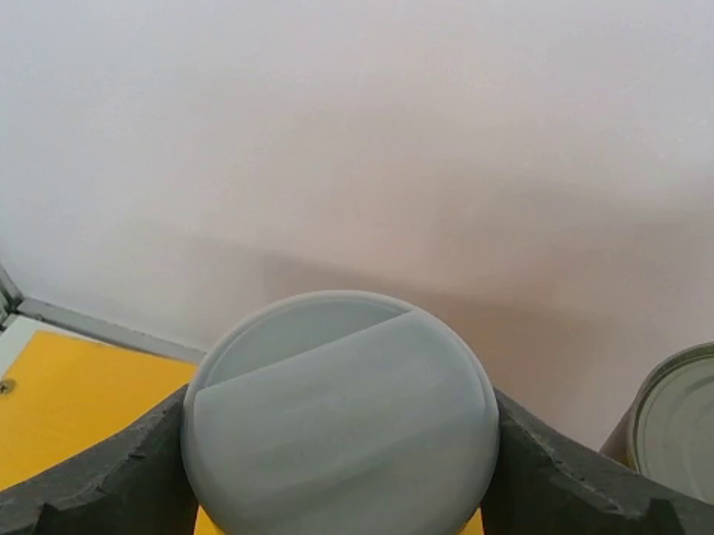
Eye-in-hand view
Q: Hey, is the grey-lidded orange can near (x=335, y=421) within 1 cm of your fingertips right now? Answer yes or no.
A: no
